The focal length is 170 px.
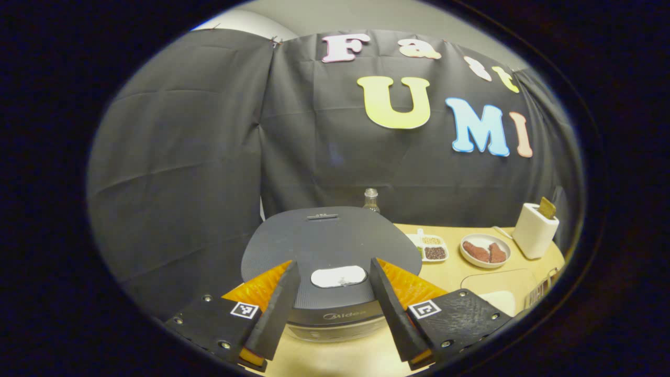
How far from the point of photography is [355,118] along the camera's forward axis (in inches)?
27.28

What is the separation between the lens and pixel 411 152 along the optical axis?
2.153 feet

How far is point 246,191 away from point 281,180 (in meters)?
0.206

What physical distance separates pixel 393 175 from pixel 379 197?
0.440 ft

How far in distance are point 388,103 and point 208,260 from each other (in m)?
1.181

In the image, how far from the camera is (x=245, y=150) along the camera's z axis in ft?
2.481

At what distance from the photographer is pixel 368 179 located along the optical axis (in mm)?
745

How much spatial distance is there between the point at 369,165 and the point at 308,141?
0.322m

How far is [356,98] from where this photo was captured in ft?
2.211

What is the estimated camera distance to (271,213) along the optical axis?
952mm

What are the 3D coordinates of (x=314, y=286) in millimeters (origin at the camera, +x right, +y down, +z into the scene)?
(-20, 107, 135)

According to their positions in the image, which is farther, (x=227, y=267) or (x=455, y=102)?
(x=227, y=267)

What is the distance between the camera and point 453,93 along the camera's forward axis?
0.525 m

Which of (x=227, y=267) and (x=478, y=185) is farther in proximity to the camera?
(x=227, y=267)

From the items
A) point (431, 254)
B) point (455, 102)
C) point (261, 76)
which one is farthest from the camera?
point (261, 76)

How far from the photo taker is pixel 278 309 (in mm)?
77

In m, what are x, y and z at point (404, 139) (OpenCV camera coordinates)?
(0.300, -0.243, 0.651)

